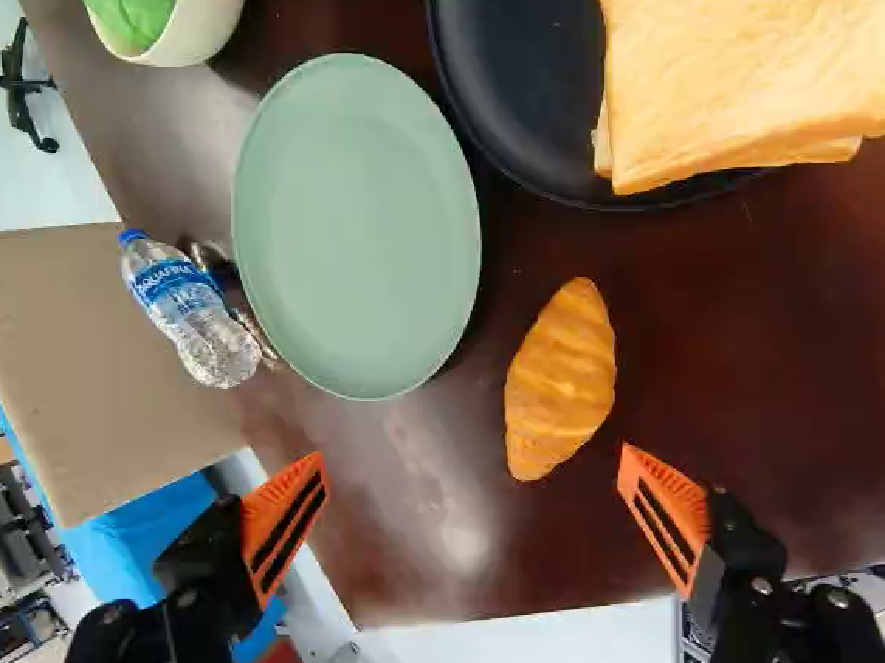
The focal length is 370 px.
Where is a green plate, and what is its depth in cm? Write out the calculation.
Pixel: (357, 225)
Endpoints: (357, 54), (357, 400)
Apparent span = 400 − 54 = 346 px
True span ≈ 25.4 cm
Depth = focal length × true span / apparent span = 370 × 25.4 / 346 = 27.2 cm
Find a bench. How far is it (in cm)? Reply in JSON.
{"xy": [758, 366], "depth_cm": 20.9}
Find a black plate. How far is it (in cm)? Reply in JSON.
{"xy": [524, 101], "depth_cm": 21.9}
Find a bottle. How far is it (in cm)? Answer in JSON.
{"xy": [192, 316], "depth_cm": 35.7}
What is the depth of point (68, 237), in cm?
60.7
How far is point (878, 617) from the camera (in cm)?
50.1
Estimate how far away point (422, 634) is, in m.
1.623
